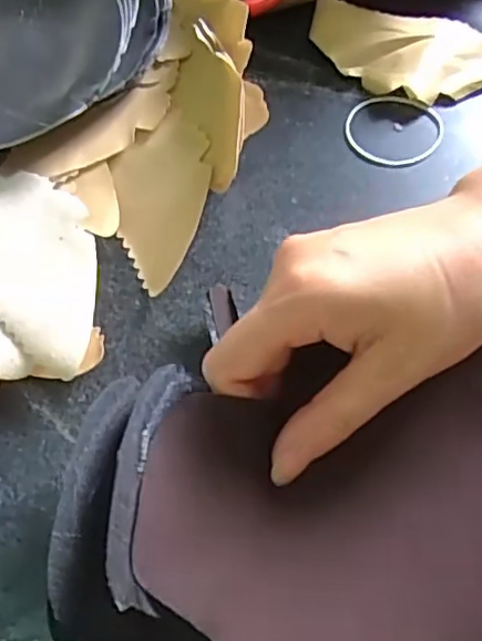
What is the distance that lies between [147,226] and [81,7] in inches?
4.92

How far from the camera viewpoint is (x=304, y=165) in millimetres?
372

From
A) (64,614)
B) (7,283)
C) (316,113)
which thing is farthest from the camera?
(316,113)

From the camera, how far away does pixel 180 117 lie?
1.164ft

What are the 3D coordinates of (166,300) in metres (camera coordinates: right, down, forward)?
(-0.037, -0.010, 0.326)

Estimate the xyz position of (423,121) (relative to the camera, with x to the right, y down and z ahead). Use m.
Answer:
(0.106, -0.118, 0.394)

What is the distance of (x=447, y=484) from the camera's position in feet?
0.875

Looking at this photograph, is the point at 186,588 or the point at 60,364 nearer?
the point at 186,588

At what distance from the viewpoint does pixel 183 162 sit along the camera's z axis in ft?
1.145

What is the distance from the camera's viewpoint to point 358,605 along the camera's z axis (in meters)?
0.247

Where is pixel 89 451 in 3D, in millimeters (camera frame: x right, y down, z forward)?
(-56, 47, 243)

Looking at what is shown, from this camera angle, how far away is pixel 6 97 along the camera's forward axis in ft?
1.060

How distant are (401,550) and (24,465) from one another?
154mm

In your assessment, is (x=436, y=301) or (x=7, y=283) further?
(x=7, y=283)

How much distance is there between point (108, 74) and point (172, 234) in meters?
0.090

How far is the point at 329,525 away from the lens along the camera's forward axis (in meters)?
0.256

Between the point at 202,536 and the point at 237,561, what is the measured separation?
16mm

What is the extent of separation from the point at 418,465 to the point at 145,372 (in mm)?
122

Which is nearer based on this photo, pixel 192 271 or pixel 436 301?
pixel 436 301

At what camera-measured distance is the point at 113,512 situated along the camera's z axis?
0.222 metres

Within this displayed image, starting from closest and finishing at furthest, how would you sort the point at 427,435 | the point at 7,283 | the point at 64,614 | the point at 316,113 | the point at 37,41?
the point at 64,614 → the point at 427,435 → the point at 7,283 → the point at 37,41 → the point at 316,113

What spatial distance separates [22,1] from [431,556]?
0.337 meters

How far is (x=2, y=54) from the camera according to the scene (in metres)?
0.337
